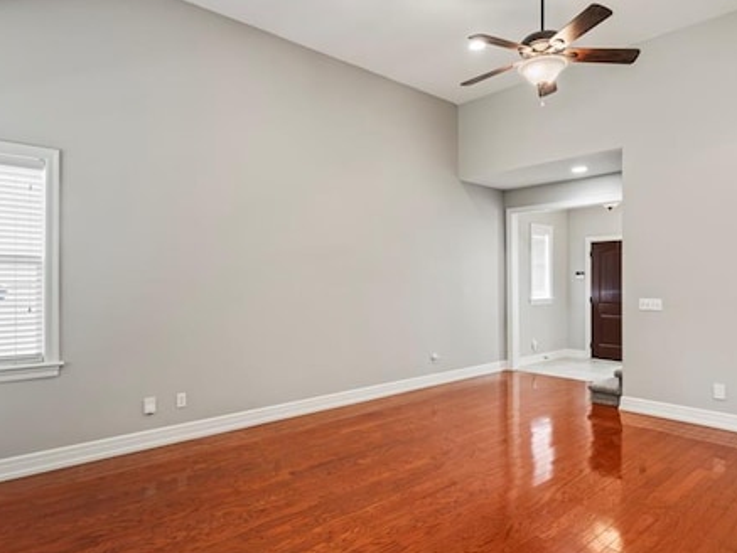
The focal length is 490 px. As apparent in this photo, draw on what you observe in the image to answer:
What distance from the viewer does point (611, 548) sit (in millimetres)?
2337

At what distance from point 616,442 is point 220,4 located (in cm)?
497

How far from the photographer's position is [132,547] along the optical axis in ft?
8.11

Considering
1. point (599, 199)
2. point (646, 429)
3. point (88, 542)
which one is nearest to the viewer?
point (88, 542)

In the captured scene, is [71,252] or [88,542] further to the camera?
[71,252]

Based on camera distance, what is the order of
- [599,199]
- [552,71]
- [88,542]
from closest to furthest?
[88,542]
[552,71]
[599,199]

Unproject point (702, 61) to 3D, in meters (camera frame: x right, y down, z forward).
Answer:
(3.05, -1.95, 4.55)

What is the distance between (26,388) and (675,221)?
5.61 m

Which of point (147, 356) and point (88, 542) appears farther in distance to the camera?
point (147, 356)

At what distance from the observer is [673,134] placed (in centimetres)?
470

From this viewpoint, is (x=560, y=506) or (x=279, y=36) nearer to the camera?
(x=560, y=506)

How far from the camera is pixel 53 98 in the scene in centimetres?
367

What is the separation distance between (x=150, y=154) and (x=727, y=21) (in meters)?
5.09

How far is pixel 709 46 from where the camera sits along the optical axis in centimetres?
451

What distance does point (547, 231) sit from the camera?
8486 millimetres

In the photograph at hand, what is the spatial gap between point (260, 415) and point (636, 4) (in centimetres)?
493

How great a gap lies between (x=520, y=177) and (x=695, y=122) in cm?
225

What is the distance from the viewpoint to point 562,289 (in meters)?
8.78

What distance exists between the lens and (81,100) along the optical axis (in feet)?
12.5

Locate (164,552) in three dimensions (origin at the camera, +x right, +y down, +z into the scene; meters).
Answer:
(-1.02, 1.38, 2.42)

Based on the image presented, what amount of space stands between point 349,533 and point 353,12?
13.7 feet

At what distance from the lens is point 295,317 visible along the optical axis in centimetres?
498

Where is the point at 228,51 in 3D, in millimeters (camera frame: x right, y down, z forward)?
(-1248, -2008, 4615)
